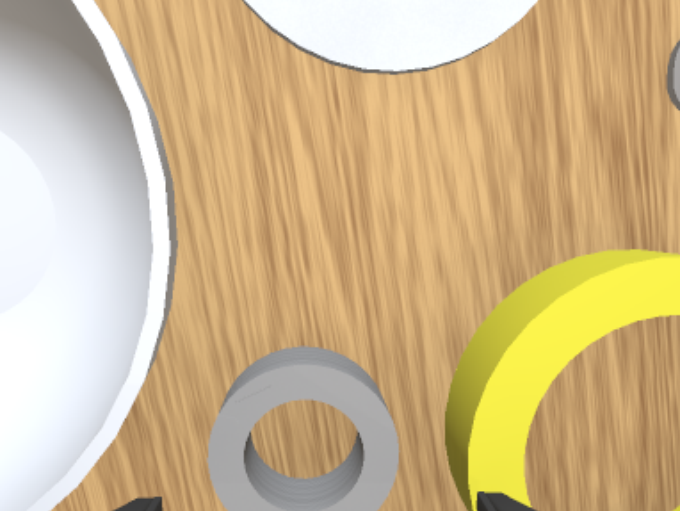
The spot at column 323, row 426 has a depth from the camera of 6.3 inches.
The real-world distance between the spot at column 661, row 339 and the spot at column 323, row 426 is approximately 4.2 inches.
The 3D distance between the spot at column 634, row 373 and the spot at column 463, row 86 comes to 4.0 inches.
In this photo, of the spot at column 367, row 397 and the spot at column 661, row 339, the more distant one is the spot at column 661, row 339.
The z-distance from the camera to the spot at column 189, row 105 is 5.9 inches.
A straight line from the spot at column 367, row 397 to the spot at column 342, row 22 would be 3.9 inches long.
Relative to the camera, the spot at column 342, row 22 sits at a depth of 5.8 inches.
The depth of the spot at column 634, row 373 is 6.5 inches.
